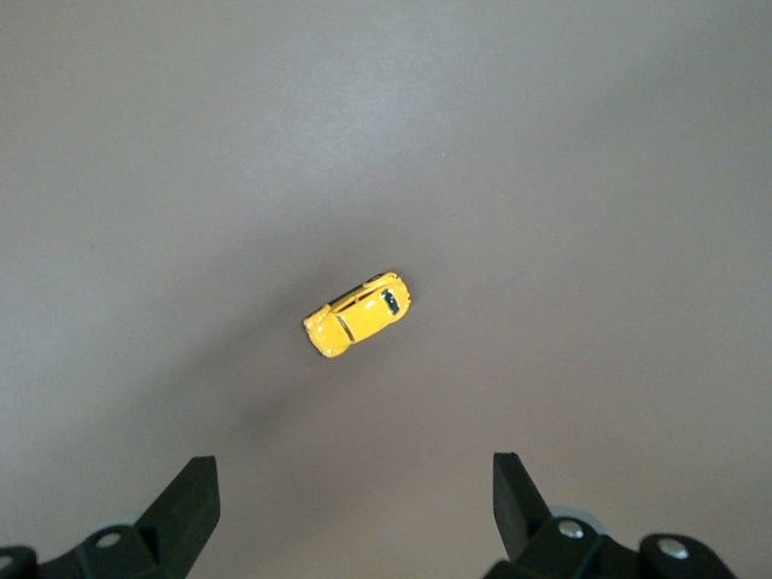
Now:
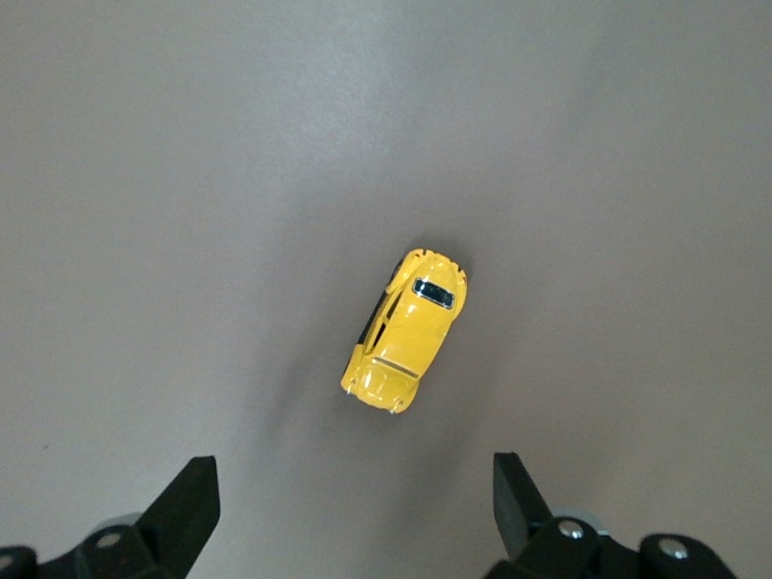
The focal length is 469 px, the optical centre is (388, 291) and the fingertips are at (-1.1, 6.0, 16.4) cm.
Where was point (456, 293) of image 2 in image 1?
[401, 309]
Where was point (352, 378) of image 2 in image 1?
[314, 321]
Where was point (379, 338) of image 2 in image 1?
[346, 308]
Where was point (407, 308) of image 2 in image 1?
[369, 301]
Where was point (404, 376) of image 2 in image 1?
[345, 337]
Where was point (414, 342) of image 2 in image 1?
[363, 322]
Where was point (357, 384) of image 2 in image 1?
[315, 326]
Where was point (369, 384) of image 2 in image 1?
[321, 331]
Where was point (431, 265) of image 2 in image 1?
[396, 286]
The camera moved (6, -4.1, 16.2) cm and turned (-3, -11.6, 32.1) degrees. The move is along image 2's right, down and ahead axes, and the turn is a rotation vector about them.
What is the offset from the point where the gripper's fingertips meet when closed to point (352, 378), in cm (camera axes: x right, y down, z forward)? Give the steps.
In image 1: (314, 321)
Lens distortion: small
Corrected for the turn = (314, 321) rotated by (3, 11.6, -32.1) degrees = (425, 306)
Parallax in x = 425 - 352 = 73 px
Pixels from centre = 425 - 388 = 37 px
Depth = (focal length * move right - pixels from centre * move ahead) / parallax = (469 * 6 - 37 * 16.2) / 73 = (2814 - 599.4) / 73 = 2214.6 / 73 = 30.3 cm
Right of the camera = (x - centre x) * depth / focal length = (352 - 388) * 30.3 / 469 = -2.3 cm
Down from the camera = (y - centre y) * depth / focal length = (378 - 291) * 30.3 / 469 = 5.6 cm
From the fingertips = (right, down, depth) - fingertips = (-2.3, 5.6, 30.3) - (-1.1, 6.0, 16.4) = (-1.2, -0.4, 13.9) cm
Would closing now pinch that exact spot? no
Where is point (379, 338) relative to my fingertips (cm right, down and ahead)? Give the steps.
In image 1: (346, 308)
Lens distortion: small
Corrected for the turn = (346, 308) rotated by (3, 11.6, -32.1) degrees = (445, 278)
Parallax in x = 445 - 379 = 66 px
Pixels from centre = 445 - 388 = 57 px
Depth = (focal length * move right - pixels from centre * move ahead) / parallax = (469 * 6 - 57 * 16.2) / 66 = (2814 - 923.4) / 66 = 1890.6 / 66 = 28.6 cm
Right of the camera = (x - centre x) * depth / focal length = (379 - 388) * 28.6 / 469 = -0.5 cm
Down from the camera = (y - centre y) * depth / focal length = (338 - 291) * 28.6 / 469 = 2.9 cm
From the fingertips = (right, down, depth) - fingertips = (-0.5, 2.9, 28.6) - (-1.1, 6.0, 16.4) = (0.6, -3.1, 12.2) cm
Would closing now pinch that exact spot? no
